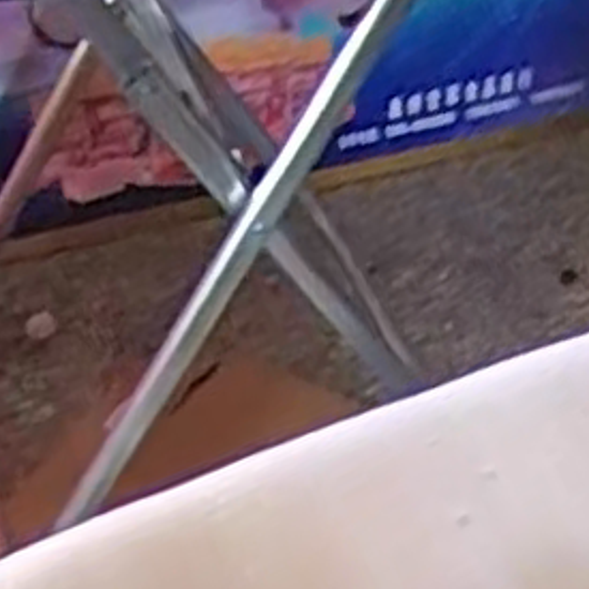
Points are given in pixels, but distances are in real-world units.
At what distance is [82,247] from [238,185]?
22.79 inches

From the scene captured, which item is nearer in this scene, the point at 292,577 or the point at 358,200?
the point at 292,577

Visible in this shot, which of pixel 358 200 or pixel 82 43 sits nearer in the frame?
pixel 82 43

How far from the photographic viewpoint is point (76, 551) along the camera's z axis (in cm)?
35.6

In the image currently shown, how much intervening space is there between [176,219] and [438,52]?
383 mm

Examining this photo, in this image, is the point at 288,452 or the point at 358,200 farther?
the point at 358,200

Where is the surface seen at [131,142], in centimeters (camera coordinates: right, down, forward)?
(-18.6, -17.5, 151.8)

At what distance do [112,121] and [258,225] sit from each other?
55.8cm

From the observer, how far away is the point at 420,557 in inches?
14.01

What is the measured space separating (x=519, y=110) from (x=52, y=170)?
62.0cm

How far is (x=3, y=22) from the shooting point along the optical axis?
124.8cm

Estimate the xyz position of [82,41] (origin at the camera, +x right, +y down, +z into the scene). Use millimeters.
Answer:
(-201, -241, 1258)

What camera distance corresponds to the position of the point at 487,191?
5.543 feet

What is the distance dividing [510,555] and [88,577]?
0.112 metres

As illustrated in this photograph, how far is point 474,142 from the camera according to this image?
1.727 m

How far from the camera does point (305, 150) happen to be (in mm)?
925

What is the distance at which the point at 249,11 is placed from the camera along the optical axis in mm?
1430

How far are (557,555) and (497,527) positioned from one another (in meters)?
0.018

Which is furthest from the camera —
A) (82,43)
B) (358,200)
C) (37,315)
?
(358,200)

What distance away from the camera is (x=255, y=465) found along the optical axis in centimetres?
36.3

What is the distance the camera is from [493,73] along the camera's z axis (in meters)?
1.667

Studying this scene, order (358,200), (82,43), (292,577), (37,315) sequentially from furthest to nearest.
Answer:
1. (358,200)
2. (37,315)
3. (82,43)
4. (292,577)

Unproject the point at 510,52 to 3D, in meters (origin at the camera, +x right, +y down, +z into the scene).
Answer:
(0.276, -0.309, 1.652)
